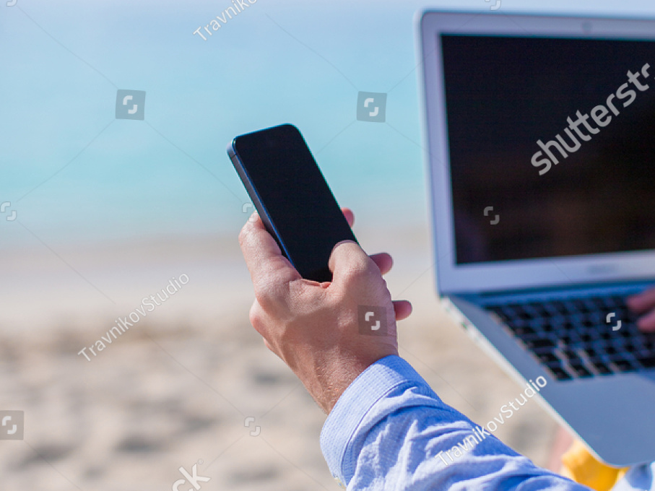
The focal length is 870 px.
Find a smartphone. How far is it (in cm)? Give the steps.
Location: (291, 198)
Endpoints: (256, 133), (331, 279)
Size in pixels = √((331 − 256)² + (279 − 133)²) = 164 px
True size ≈ 12.1 cm
Distance = focal length × true size / size in pixels = 870 × 12.1 / 164 = 64.2 cm
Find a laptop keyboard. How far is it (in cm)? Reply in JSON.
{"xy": [588, 335], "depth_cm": 85.8}
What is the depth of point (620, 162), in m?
0.93
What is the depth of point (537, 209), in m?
0.90
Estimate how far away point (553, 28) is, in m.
0.91
